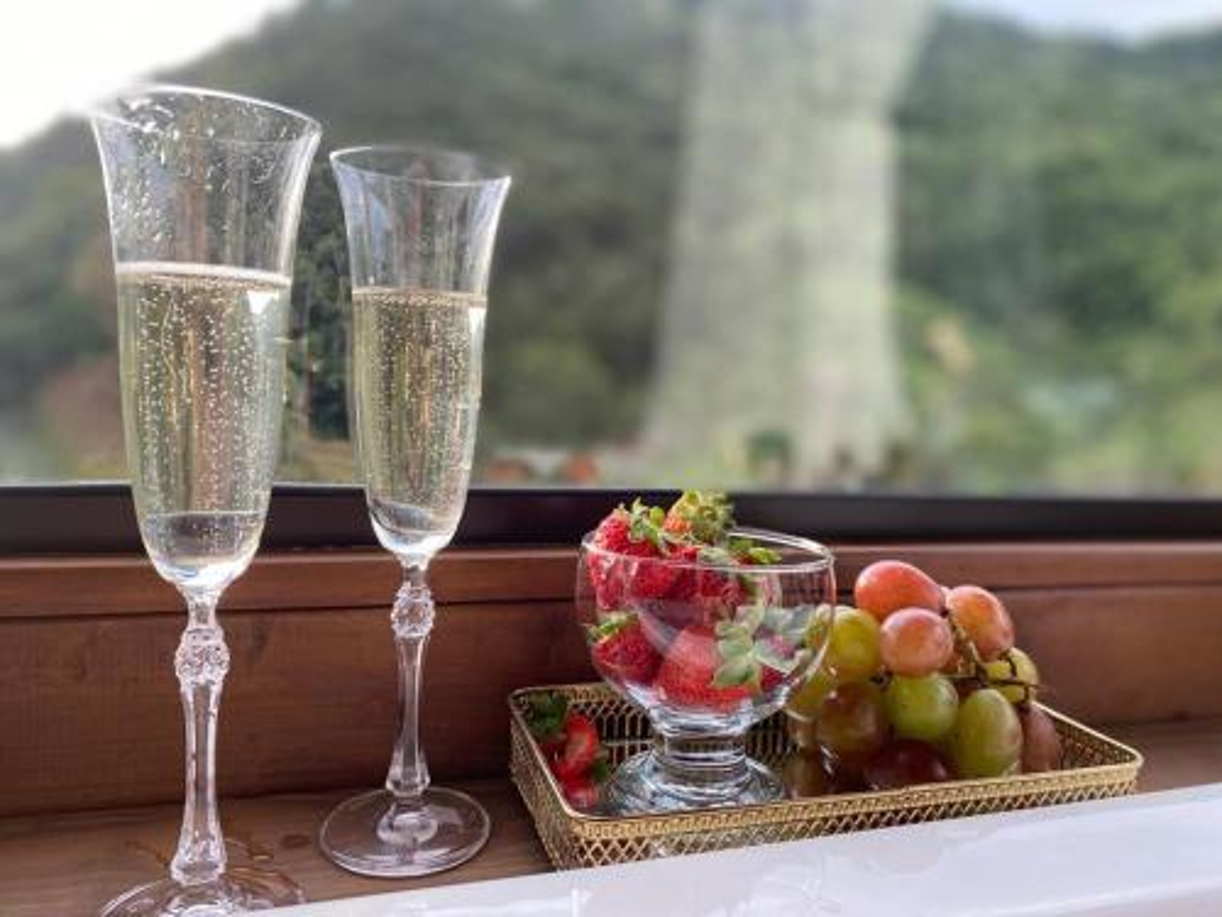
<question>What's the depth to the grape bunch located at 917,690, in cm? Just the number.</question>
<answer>43</answer>
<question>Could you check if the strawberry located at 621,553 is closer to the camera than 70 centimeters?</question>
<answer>yes</answer>
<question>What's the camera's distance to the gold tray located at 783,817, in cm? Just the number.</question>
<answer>39</answer>
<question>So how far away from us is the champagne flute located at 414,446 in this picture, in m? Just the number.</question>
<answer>0.40</answer>
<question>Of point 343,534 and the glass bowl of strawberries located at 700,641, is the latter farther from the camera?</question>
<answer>no</answer>
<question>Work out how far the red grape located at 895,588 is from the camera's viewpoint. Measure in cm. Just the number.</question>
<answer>45</answer>
